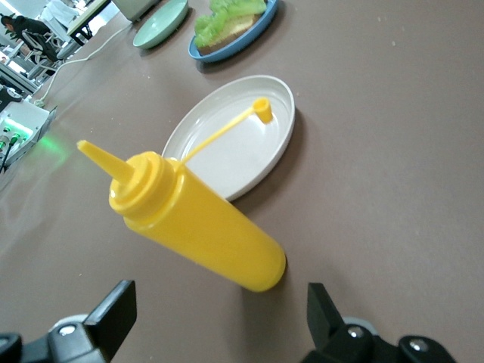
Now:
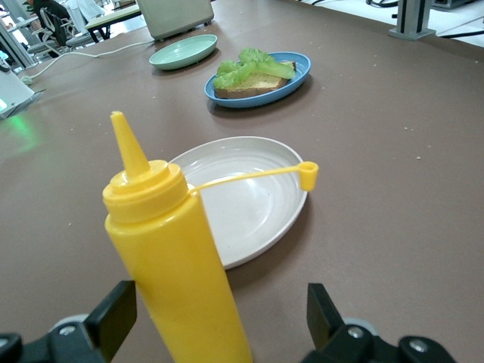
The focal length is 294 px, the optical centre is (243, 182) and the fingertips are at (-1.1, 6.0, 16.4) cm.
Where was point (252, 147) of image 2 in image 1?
[242, 88]
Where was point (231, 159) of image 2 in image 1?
[228, 106]
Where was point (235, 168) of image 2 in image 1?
[234, 112]
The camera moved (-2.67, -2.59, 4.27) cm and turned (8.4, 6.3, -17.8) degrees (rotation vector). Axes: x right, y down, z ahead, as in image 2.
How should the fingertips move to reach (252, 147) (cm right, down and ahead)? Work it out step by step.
Same point in image 1: (242, 88)
Lens distortion: small
With the camera's turn undone = (242, 88) rotated by (-8.4, -6.3, 17.8) degrees = (232, 132)
Parallax in x = 232 - 252 = -20 px
Pixels from centre = 232 - 243 = -11 px
Depth = (focal length × move right - pixels from centre × move ahead) / parallax = (294 × (-2.67) - (-11) × 4.27) / (-20) = (-784.98 - (-46.97)) / (-20) = -738.01 / (-20) = 36.9 cm
Right of the camera = (x - centre x) × depth / focal length = (252 - 243) × 36.9 / 294 = 1.1 cm
Down from the camera = (y - centre y) × depth / focal length = (147 - 182) × 36.9 / 294 = -4.4 cm
Offset = (right, down, depth) - fingertips = (1.1, -4.4, 36.9) - (-1.1, 6.0, 16.4) = (2.2, -10.4, 20.5) cm
Is that point where the fingertips would close? no
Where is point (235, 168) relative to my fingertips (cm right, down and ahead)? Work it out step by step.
Same point in image 1: (234, 112)
Lens distortion: small
With the camera's turn undone = (234, 112) rotated by (-8.4, -6.3, 17.8) degrees = (217, 151)
Parallax in x = 217 - 235 = -18 px
Pixels from centre = 217 - 243 = -26 px
Depth = (focal length × move right - pixels from centre × move ahead) / parallax = (294 × (-2.67) - (-26) × 4.27) / (-18) = (-784.98 - (-111.02)) / (-18) = -673.96 / (-18) = 37.4 cm
Right of the camera = (x - centre x) × depth / focal length = (235 - 243) × 37.4 / 294 = -1.0 cm
Down from the camera = (y - centre y) × depth / focal length = (168 - 182) × 37.4 / 294 = -1.8 cm
Offset = (right, down, depth) - fingertips = (-1.0, -1.8, 37.4) - (-1.1, 6.0, 16.4) = (0.1, -7.8, 21.0) cm
Is that point where the fingertips would close? no
